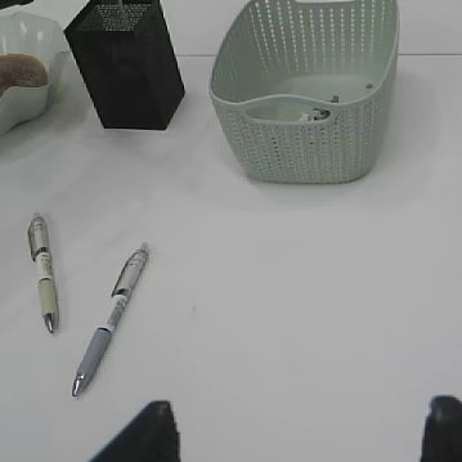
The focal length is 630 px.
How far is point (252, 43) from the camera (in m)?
0.637
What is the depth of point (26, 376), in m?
0.470
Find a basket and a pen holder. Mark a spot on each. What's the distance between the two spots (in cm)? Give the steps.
Basket: at (304, 70), depth ≈ 68.9 cm
Pen holder: at (117, 39), depth ≈ 59.1 cm
Gap across the image ≈ 17.4 cm
Depth gap = 68.9 − 59.1 = 9.8 cm
Straight-line distance = √(gap across the image² + depth gap²) = √(17.4² + 9.8²) = 20.0 cm
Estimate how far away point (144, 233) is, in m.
0.559
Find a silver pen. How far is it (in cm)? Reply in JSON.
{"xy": [133, 269], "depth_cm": 51.9}
